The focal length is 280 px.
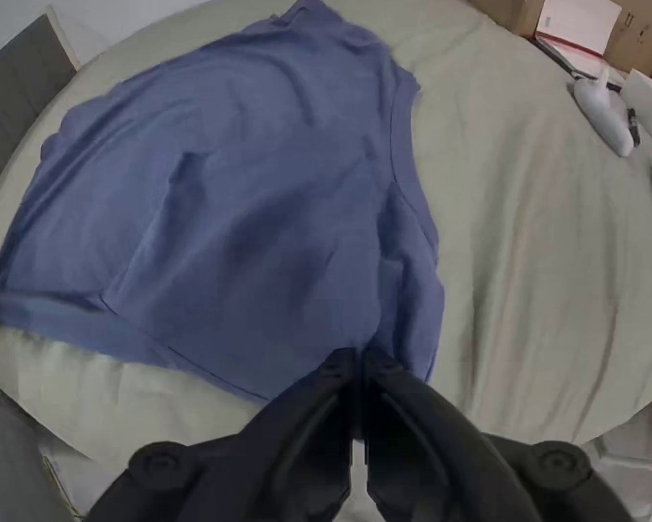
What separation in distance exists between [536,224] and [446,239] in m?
0.080

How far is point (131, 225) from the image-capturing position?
19.8 cm

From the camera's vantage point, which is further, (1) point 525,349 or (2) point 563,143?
(2) point 563,143

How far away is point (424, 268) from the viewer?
16.8cm

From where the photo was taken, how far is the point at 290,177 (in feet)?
0.673

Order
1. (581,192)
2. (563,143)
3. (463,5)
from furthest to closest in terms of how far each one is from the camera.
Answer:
(463,5)
(563,143)
(581,192)

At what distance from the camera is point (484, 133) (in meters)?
0.212

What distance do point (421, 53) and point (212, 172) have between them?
0.987 ft

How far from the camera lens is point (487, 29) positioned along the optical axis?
1.061ft

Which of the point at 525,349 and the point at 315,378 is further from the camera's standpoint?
the point at 525,349

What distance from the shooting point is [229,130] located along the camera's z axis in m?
0.234

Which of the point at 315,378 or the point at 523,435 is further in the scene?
the point at 523,435

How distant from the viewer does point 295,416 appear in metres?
0.067

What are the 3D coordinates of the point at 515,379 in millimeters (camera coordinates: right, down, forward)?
(113, 76, 135)

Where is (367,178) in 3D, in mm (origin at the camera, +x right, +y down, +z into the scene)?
(31, -62, 200)

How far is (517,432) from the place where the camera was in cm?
12.3

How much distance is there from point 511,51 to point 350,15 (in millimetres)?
285

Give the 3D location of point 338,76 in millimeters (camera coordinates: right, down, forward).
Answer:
(9, -194, 252)

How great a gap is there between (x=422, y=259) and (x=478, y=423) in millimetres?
110

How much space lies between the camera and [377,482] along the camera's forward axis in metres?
0.081

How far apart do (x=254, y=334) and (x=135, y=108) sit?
1.076ft

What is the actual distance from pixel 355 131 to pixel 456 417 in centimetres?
22.1

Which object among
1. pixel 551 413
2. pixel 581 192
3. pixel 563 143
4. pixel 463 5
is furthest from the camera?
pixel 463 5
